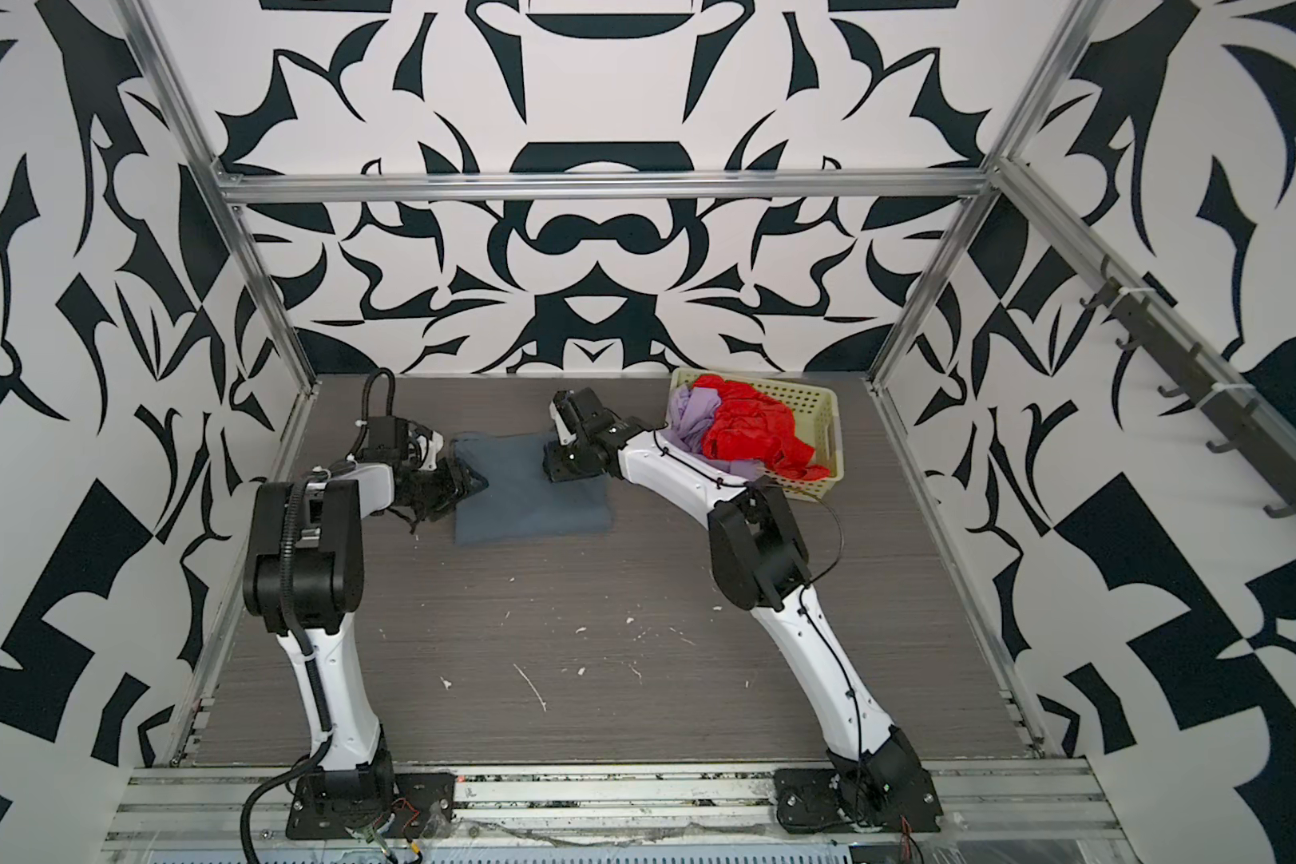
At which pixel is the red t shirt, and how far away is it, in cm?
(747, 426), 100.3 cm
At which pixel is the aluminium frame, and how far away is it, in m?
(194, 804), 0.765 m
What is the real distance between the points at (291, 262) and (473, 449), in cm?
46.4
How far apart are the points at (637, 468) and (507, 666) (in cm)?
35.0
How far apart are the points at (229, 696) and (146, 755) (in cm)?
11.2
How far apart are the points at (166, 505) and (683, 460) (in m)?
0.729
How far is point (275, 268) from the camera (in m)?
1.085
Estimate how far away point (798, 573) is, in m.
0.671
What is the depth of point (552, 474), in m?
0.968
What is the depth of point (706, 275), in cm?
110.9
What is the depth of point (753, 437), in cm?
96.5
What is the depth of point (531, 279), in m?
1.111
